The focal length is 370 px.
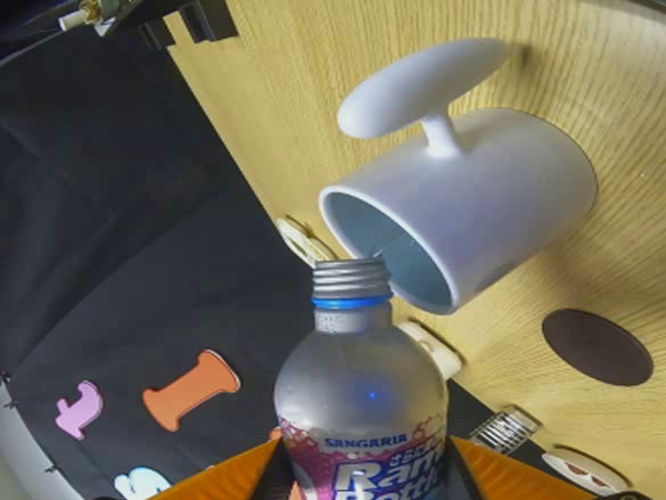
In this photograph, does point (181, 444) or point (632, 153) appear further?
point (181, 444)

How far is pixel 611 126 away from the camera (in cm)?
9.2

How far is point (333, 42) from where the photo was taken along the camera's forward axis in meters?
0.178

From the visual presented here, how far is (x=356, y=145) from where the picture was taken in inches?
9.84

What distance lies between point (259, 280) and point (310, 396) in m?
0.779

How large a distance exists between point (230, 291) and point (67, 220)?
0.435 meters

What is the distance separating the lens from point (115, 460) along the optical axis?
695mm

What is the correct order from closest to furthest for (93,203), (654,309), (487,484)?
(487,484) → (654,309) → (93,203)

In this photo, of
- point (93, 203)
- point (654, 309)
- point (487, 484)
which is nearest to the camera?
point (487, 484)

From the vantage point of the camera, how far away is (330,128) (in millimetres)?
258

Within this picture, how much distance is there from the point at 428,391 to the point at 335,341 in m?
0.034

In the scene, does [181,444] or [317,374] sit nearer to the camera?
[317,374]

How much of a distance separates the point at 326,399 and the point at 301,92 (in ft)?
0.772

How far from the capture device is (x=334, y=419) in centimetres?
9.6

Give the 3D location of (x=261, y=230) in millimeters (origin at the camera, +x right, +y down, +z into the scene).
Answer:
(-177, -59, 918)

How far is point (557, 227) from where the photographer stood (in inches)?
4.53

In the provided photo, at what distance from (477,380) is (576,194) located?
1.358 ft

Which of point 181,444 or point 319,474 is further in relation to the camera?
point 181,444

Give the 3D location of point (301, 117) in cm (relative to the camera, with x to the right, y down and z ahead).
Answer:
(-2.6, -12.2, 28.1)

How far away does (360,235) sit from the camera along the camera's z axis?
0.492 feet

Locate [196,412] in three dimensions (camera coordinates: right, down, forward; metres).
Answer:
(-0.324, 0.413, 0.738)

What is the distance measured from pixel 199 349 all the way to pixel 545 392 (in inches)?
29.12

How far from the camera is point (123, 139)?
0.594m
